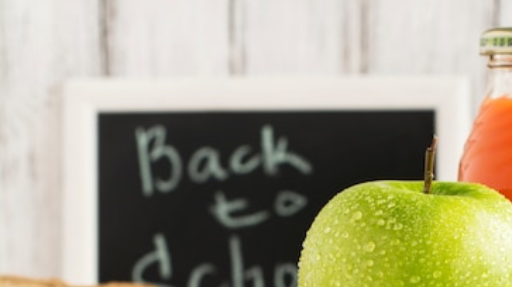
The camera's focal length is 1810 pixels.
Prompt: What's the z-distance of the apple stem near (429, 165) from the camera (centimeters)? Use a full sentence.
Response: Along the camera's viewing axis, the apple stem near (429, 165) is 57.4 centimeters out.

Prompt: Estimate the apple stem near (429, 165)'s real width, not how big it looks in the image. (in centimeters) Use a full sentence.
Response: Width-wise, the apple stem near (429, 165) comes in at 0.3 centimeters.

